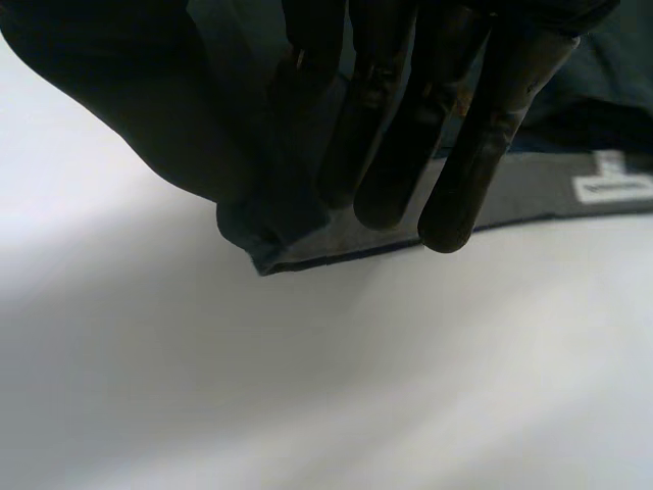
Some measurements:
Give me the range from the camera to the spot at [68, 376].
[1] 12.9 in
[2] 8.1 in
[1]
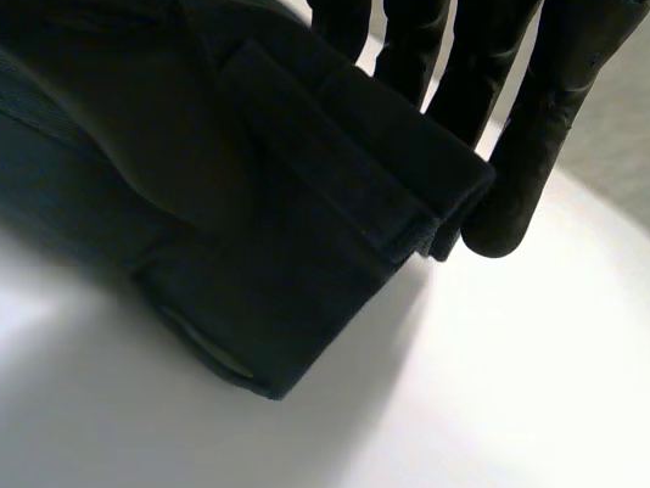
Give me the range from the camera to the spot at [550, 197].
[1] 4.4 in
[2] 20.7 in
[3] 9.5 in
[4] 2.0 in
[2]
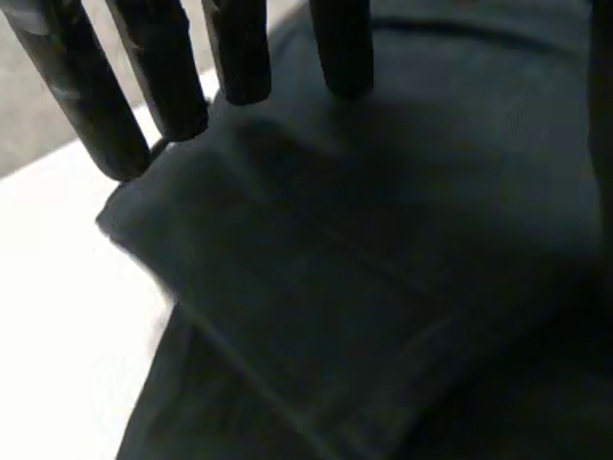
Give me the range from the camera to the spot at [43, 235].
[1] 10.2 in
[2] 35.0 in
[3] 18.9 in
[3]
